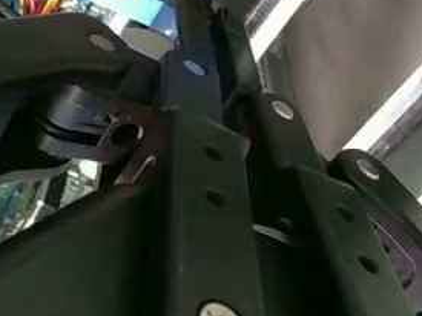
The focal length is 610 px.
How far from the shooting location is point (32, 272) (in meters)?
0.071

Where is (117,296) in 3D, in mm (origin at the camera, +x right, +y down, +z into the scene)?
(-11, 16, 74)

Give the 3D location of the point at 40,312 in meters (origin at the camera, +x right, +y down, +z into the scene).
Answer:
(-0.018, 0.017, 0.067)

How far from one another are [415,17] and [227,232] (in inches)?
6.58

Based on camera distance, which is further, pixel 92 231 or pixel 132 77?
pixel 132 77

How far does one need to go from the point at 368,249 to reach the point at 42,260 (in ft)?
0.155

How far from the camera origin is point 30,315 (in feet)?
0.217

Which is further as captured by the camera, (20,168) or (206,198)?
(20,168)

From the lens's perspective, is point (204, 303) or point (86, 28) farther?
point (86, 28)

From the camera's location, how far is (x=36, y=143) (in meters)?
0.111

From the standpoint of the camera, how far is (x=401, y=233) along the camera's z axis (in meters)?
0.113

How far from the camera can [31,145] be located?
0.365 feet

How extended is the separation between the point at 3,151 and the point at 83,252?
0.041 m

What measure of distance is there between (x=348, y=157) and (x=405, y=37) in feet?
0.373

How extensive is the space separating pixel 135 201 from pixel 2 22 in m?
0.041

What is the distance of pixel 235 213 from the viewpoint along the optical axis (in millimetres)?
85

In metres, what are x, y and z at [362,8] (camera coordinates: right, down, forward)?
(0.067, -0.066, 0.267)

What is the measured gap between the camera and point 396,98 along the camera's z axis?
179mm

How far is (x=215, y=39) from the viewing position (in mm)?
142

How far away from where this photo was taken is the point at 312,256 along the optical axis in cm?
9.3

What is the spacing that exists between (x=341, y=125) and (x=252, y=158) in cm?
13.5
